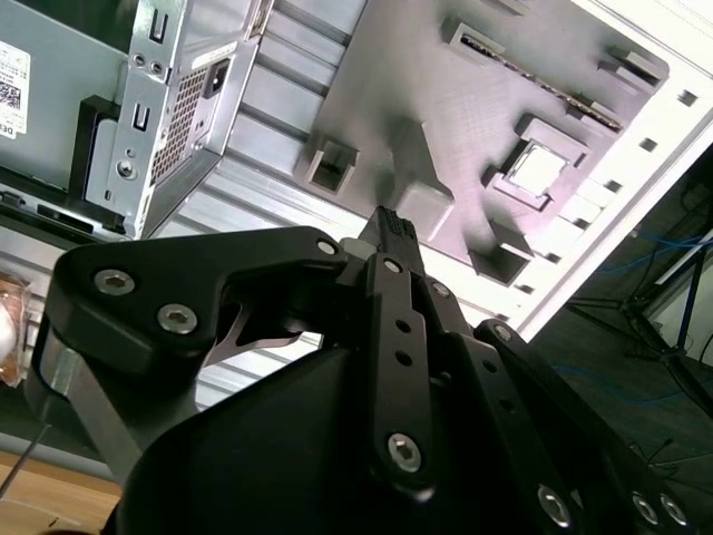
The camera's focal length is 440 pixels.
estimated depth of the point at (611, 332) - 1489 millimeters
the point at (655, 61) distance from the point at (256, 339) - 339 millimeters
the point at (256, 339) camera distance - 117 millimeters
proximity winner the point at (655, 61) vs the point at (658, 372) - the point at (655, 61)
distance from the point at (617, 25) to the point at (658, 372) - 1715 millimeters
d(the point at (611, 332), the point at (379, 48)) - 1500 millimeters
